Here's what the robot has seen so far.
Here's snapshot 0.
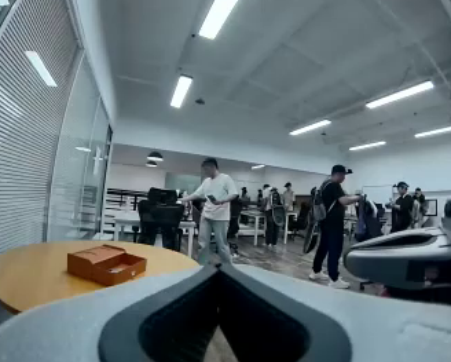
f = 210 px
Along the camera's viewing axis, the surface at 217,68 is 3.87 m out.
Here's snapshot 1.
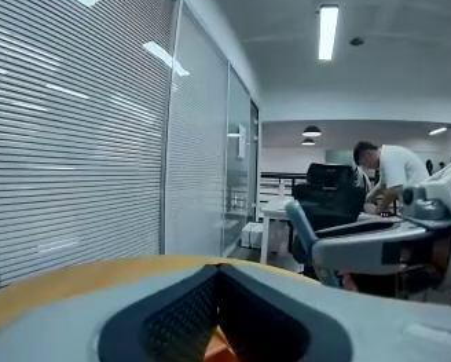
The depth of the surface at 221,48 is 2.04 m.
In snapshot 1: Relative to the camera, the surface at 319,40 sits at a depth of 2.29 m.
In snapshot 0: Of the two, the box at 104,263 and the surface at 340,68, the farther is the surface at 340,68.
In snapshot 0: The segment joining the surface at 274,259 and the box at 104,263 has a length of 3.56 m.
